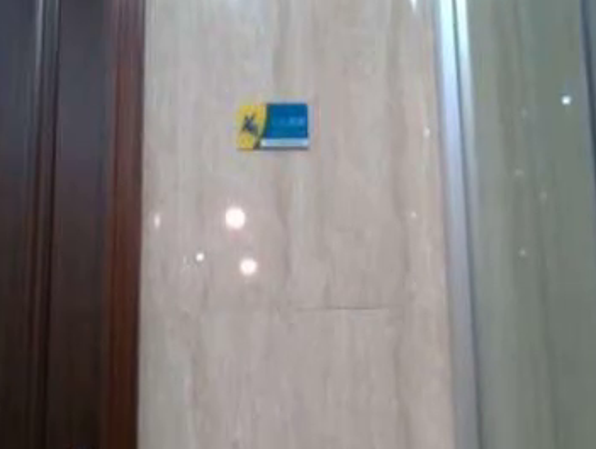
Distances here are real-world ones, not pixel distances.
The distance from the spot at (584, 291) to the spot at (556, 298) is 2.4 inches.
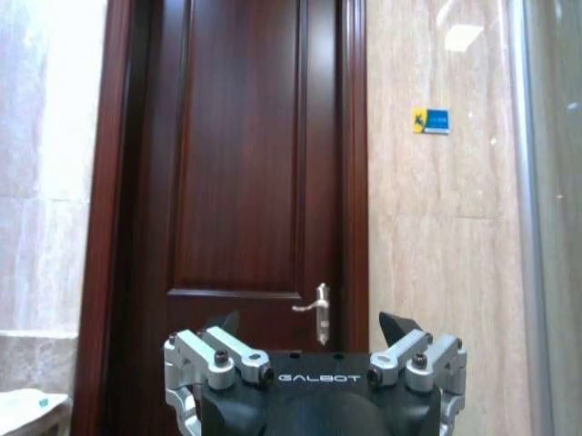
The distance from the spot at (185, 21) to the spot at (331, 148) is 23.9 inches.
